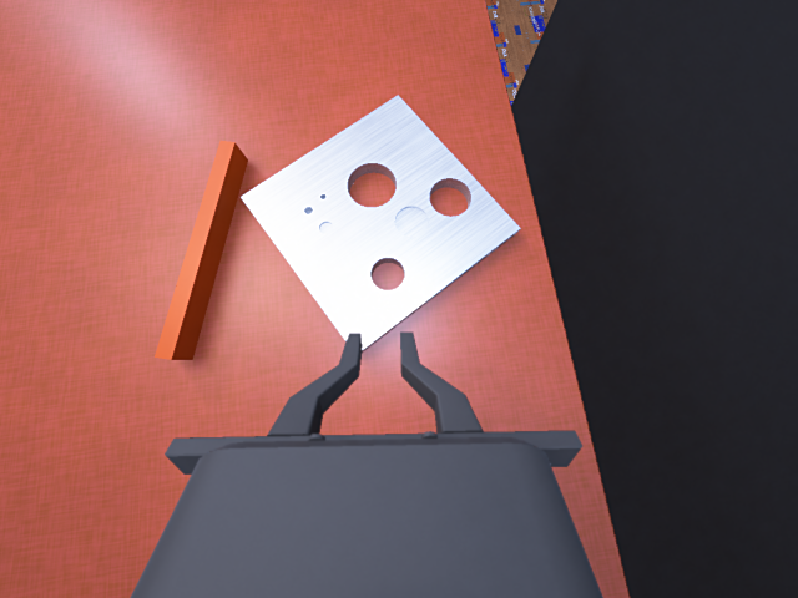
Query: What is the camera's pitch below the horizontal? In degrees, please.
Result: 78°
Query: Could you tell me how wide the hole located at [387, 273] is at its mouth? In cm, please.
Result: 3.0 centimeters
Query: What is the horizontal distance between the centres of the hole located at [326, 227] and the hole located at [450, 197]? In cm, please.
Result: 11.6 centimeters
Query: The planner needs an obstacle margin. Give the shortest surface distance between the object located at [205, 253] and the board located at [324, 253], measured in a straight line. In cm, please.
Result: 1.2 centimeters
